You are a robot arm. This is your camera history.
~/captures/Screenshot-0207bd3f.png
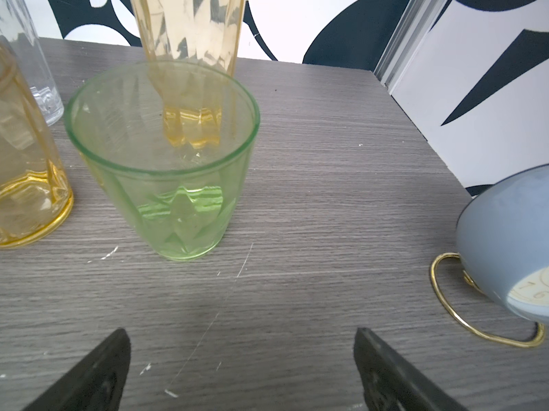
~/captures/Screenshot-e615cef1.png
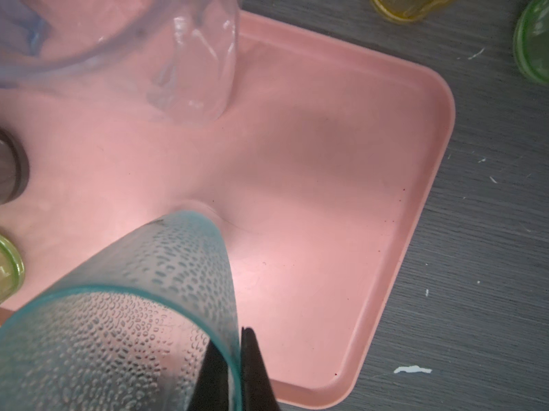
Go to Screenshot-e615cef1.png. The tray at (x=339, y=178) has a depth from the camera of 189mm.
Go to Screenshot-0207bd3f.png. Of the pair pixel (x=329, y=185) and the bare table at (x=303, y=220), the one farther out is pixel (x=329, y=185).
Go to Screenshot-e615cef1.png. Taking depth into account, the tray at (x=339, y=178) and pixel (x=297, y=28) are 105mm apart.
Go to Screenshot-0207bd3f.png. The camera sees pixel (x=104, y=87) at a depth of 102mm.
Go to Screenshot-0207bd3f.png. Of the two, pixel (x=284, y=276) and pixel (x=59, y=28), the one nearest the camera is pixel (x=284, y=276).
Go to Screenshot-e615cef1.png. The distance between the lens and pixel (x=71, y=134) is 160mm.
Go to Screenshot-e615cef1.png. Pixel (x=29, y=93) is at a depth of 152mm.
